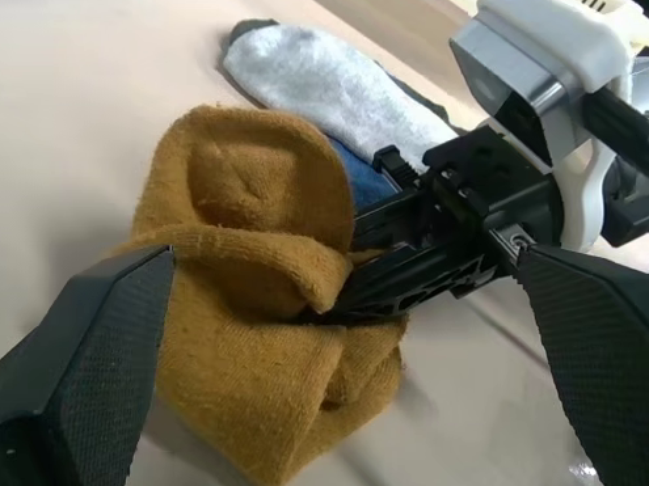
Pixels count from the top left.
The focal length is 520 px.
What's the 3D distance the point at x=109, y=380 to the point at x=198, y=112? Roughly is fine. Approximately 10 cm.
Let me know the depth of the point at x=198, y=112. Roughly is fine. Approximately 15 cm.
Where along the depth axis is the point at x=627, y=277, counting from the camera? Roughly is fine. Approximately 8 cm.
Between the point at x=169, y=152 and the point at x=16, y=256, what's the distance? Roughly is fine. Approximately 6 cm.
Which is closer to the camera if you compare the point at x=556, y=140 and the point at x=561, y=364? The point at x=561, y=364.
